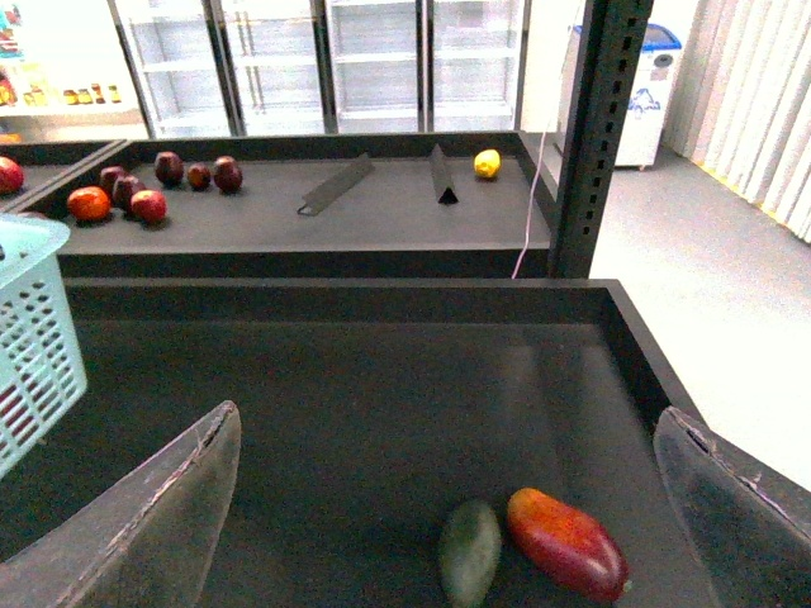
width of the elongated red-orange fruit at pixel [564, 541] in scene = 2.5 inches
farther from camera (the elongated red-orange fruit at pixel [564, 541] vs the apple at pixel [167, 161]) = the apple
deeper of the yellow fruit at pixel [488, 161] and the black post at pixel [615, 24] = the yellow fruit
